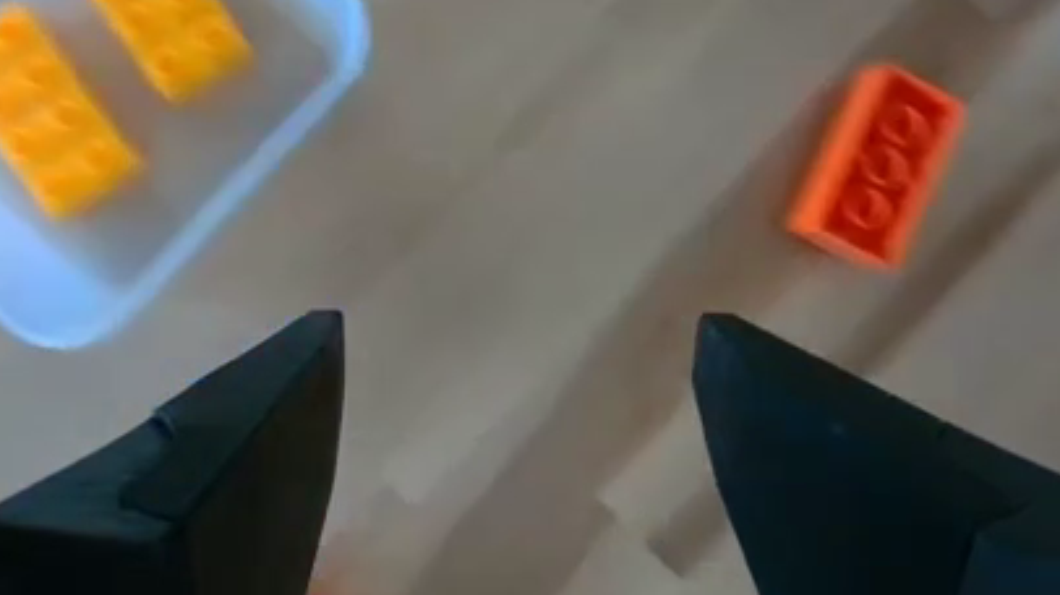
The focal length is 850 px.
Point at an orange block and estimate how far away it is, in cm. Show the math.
Position in the image: (896, 131)
Edges: (837, 254), (921, 81)
Size in pixels = √((921 − 837)² + (254 − 81)²) = 192 px
Actual size ≈ 6.9 cm
Distance from the camera = focal length × actual size / size in pixels = 850 × 6.9 / 192 = 30.5 cm
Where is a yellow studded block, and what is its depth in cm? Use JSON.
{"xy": [19, 87], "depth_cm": 26.4}
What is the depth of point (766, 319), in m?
0.305
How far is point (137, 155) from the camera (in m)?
0.287
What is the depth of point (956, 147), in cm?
31.4
